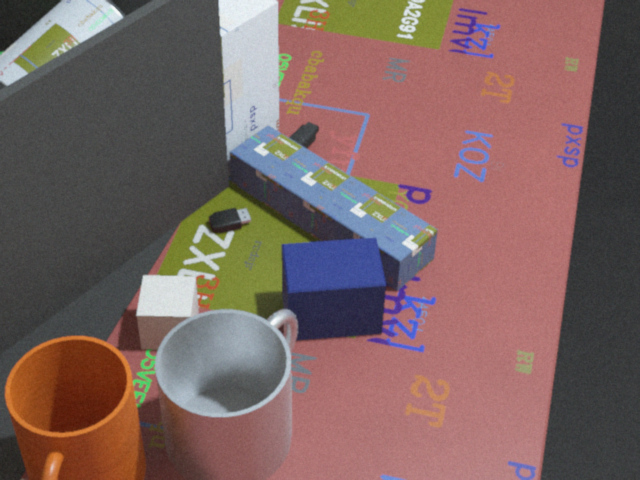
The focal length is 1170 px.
Prompt: Find the distance between the box at (331, 202) and the camera.
A: 186.5 cm
B: 358.7 cm
C: 96.9 cm
Response: C

Prompt: How far away does the plug at (228, 220) sit from the point where this was shot?
A: 68.6 cm
B: 99.1 cm
Response: B

Prompt: Does the block at (334, 287) fall at a range of less than 200 cm from the camera?
A: Yes
B: No
Response: A

